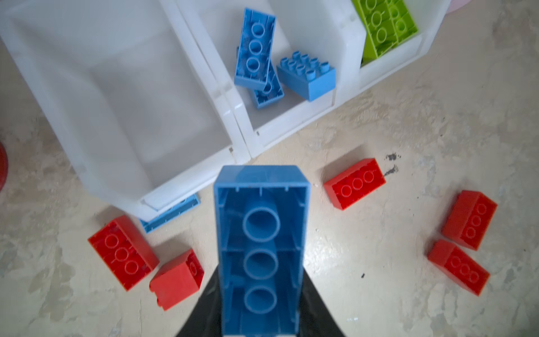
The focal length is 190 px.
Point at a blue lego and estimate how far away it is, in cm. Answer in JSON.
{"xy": [257, 314], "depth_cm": 8.0}
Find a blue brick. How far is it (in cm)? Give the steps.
Pixel: (259, 22)
Edge pixels: (239, 47), (271, 51)
Size in the image = √((271 − 239)² + (51 − 47)²) = 32 px
Real size ≈ 3.1 cm
Distance = focal length × real size / size in the image = 190 × 3.1 / 32 = 18.4 cm
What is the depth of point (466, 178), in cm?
26.2
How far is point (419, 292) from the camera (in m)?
0.251
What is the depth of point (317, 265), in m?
0.237
